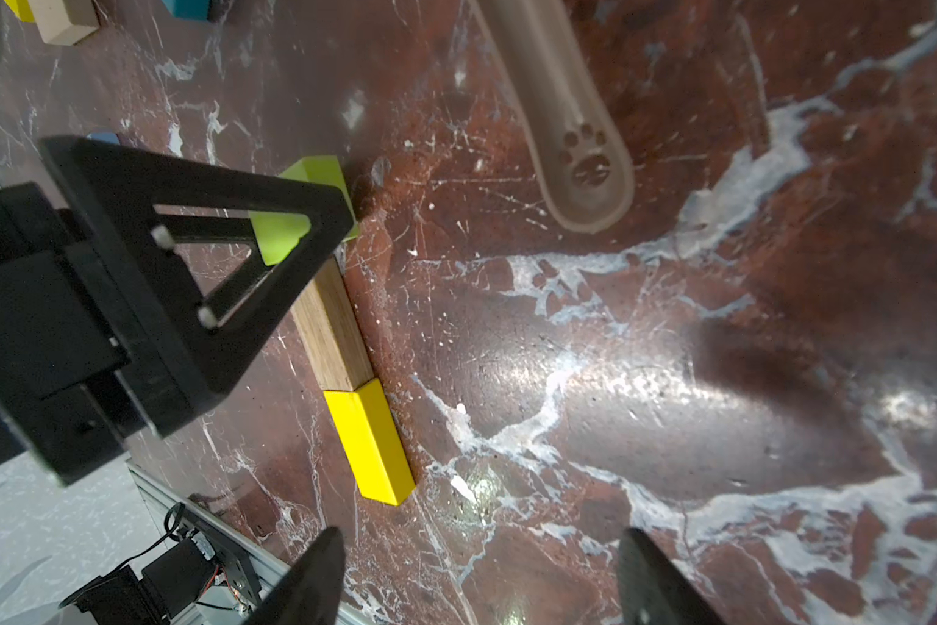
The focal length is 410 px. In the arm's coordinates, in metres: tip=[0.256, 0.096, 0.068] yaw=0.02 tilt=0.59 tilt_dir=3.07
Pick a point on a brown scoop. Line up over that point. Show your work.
Brown scoop: at (531, 49)
Spot straight below the gripper: (583, 400)
Offset right in the image ≈ -0.016 m
Offset up in the image ≈ 0.098 m
Image right, in the arm's axes = (cos(yaw), sin(yaw)) = (cos(0.02), sin(0.02)) = (1.000, 0.020)
Image up, in the arm's axes = (-sin(yaw), cos(yaw)) = (-0.020, 1.000)
Move = offset right * image right + offset up * image up = -0.016 * (1.000, 0.020) + 0.098 * (-0.020, 1.000) = (-0.018, 0.098) m
Goal = tip + move = (0.256, 0.096) + (-0.018, 0.098) = (0.238, 0.194) m
Length of the move = sqrt((-0.018)^2 + 0.098^2) = 0.100 m
Lined up to begin with (within 0.02 m)? 0.100 >= 0.02, so no
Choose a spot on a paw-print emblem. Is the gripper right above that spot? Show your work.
Paw-print emblem: at (586, 160)
Spot straight below the gripper: (583, 400)
Offset right in the image ≈ -0.001 m
Offset up in the image ≈ 0.075 m
Image right, in the arm's axes = (cos(yaw), sin(yaw)) = (cos(0.02), sin(0.02)) = (1.000, 0.020)
Image up, in the arm's axes = (-sin(yaw), cos(yaw)) = (-0.020, 1.000)
Move = offset right * image right + offset up * image up = -0.001 * (1.000, 0.020) + 0.075 * (-0.020, 1.000) = (-0.003, 0.075) m
Goal = tip + move = (0.256, 0.096) + (-0.003, 0.075) = (0.253, 0.171) m
Length of the move = sqrt((-0.003)^2 + 0.075^2) = 0.075 m
Lined up (within 0.02 m)? 0.075 >= 0.02, so no
